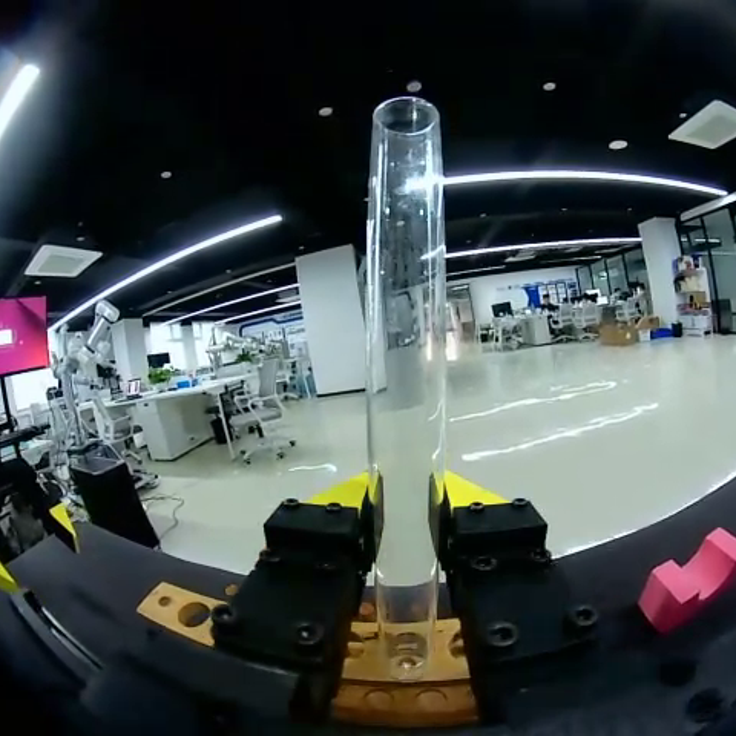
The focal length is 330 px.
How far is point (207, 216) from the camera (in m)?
2.835
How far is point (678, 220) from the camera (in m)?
4.329
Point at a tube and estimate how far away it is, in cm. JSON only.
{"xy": [407, 230], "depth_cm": 8.5}
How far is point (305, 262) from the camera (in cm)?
487.1
